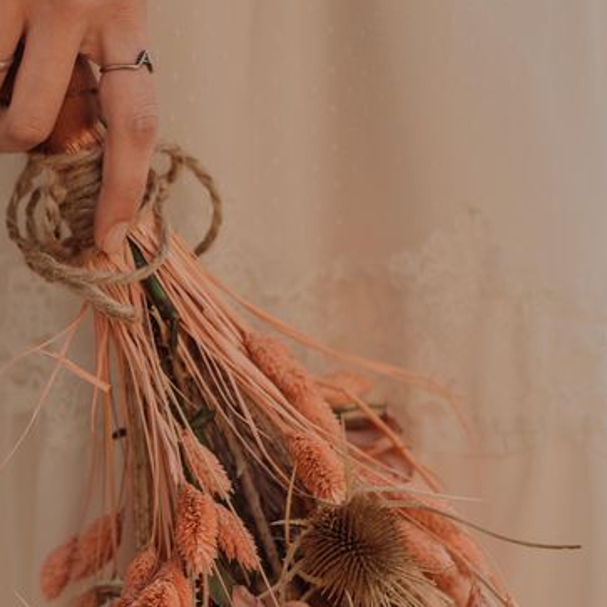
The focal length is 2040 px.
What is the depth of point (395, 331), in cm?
88.2
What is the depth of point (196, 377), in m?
0.793
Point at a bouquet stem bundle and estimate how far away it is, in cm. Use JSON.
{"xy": [249, 554], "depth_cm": 75.9}
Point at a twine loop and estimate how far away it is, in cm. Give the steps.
Pixel: (71, 219)
Endpoints: (5, 221), (221, 216)
Apparent span = √((221 - 5)² + (221 - 216)²) = 216 px
Physical span ≈ 8.2 cm
Depth = focal length × physical span / apparent span = 2040 × 8.2 / 216 = 77.4 cm
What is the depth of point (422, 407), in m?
0.865
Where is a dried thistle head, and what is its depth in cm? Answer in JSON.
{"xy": [362, 566], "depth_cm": 75.7}
